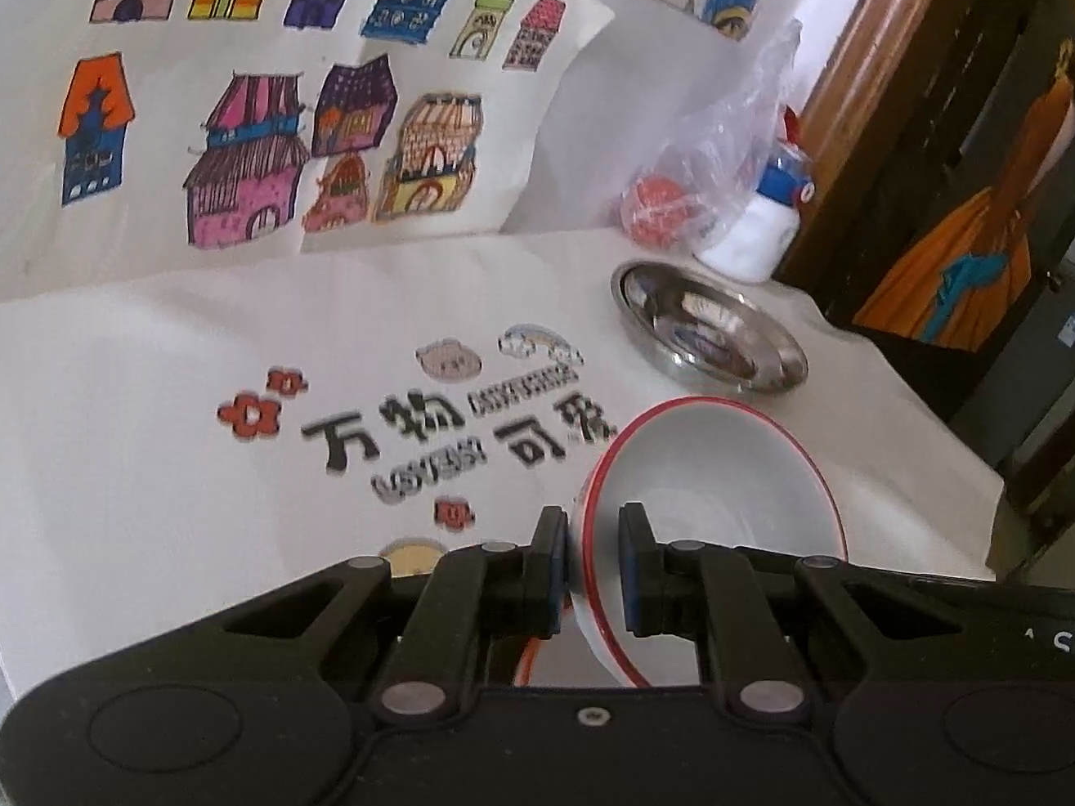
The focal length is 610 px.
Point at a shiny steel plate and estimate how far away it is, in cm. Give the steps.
Position in the image: (709, 331)
Opposite edges: (612, 286), (797, 385)
Size in the image = sqrt((797 - 612)**2 + (385 - 286)**2) = 210 px
True size ~ 15.7 cm
Distance from the camera = focal length * true size / size in the image = 610 * 15.7 / 210 = 45.6 cm
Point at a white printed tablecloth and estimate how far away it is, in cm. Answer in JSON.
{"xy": [138, 401], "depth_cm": 22.7}
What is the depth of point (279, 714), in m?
0.052
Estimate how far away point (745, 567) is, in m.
0.093
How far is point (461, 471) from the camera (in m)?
0.289
